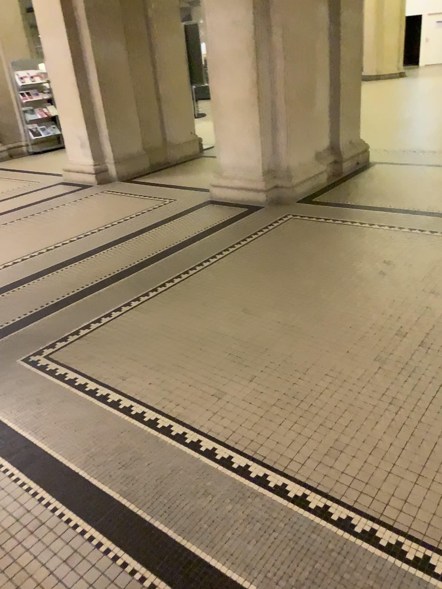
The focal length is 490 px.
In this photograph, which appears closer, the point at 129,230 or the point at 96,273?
the point at 96,273

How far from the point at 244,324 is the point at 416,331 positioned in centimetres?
90

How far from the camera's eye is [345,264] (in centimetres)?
331

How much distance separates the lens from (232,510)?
161 centimetres

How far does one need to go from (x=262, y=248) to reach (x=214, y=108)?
6.19ft

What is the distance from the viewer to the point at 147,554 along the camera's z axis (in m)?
1.50

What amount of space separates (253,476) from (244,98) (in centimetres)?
376

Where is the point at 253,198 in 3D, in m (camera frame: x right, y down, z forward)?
(0.33, -0.88, 4.78)

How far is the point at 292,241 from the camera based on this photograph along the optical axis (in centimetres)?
381

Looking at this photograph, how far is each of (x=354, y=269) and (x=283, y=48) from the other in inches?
95.7

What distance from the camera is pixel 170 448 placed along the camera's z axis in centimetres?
190

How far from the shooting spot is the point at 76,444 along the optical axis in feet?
6.44

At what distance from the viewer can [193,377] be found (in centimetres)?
231

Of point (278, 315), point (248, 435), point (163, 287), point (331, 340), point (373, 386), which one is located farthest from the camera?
point (163, 287)

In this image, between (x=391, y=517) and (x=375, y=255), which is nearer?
(x=391, y=517)

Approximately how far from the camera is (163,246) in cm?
399

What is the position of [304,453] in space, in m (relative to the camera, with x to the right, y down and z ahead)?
(0.31, 0.61, 1.81)

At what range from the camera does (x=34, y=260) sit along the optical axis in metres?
3.97

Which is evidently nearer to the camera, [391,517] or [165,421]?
[391,517]

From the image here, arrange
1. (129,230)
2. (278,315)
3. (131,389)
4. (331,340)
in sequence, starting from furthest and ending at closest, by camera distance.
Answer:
1. (129,230)
2. (278,315)
3. (331,340)
4. (131,389)

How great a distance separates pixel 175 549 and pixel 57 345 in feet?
4.89

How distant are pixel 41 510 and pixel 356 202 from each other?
149 inches

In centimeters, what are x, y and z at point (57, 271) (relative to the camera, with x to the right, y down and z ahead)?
(-123, -13, 369)
